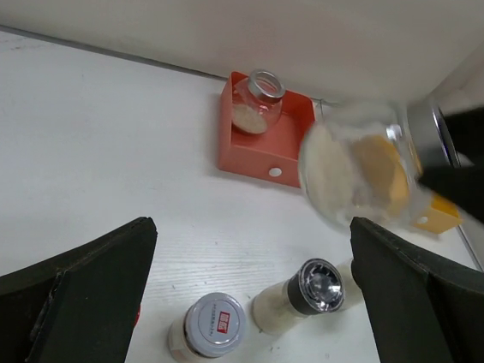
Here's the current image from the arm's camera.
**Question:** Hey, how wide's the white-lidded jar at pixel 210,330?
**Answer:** From the image, the width of the white-lidded jar at pixel 210,330 is estimated at 57 mm.

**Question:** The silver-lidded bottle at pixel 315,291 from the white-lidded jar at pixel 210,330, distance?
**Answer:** The Euclidean distance from the silver-lidded bottle at pixel 315,291 to the white-lidded jar at pixel 210,330 measures 118 mm.

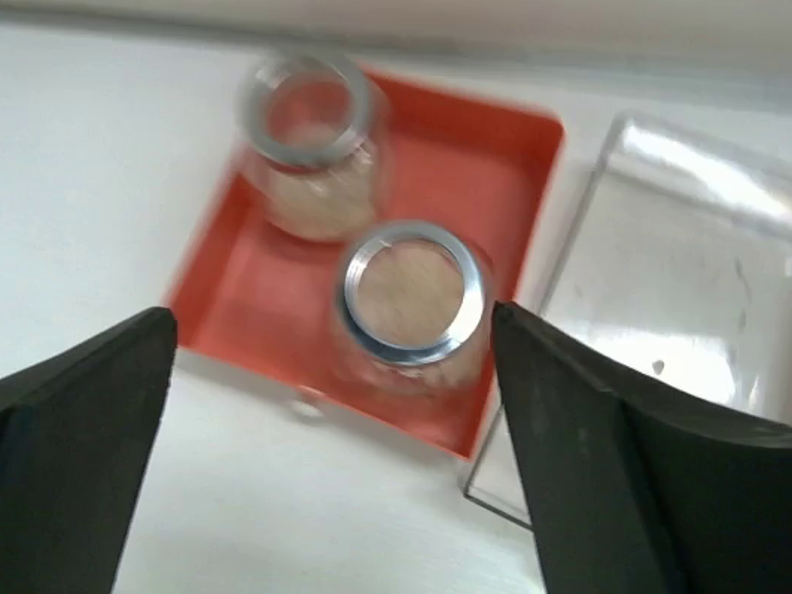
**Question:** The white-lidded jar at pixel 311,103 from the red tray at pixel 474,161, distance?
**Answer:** The Euclidean distance from the white-lidded jar at pixel 311,103 to the red tray at pixel 474,161 measures 137 mm.

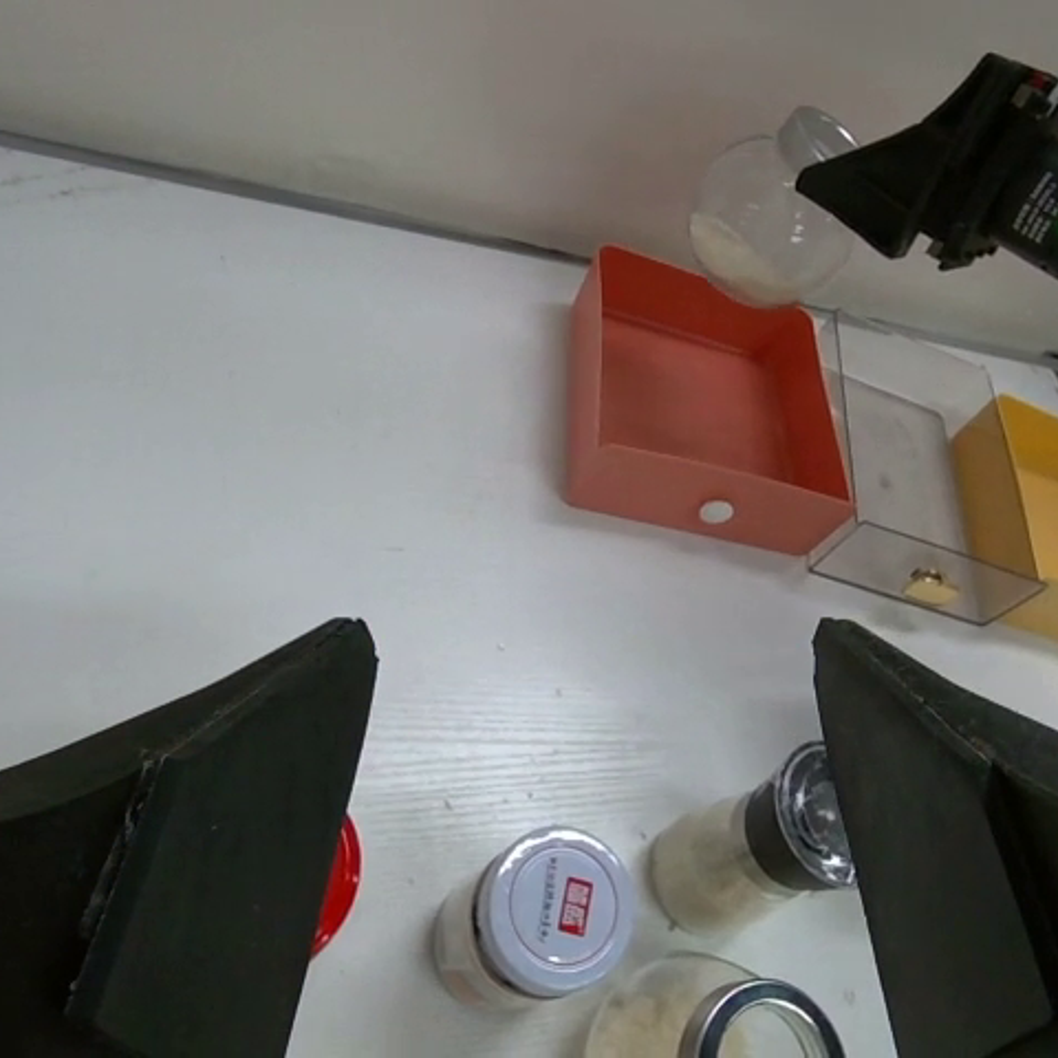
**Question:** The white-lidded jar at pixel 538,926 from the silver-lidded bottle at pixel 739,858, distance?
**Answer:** The Euclidean distance from the white-lidded jar at pixel 538,926 to the silver-lidded bottle at pixel 739,858 measures 102 mm.

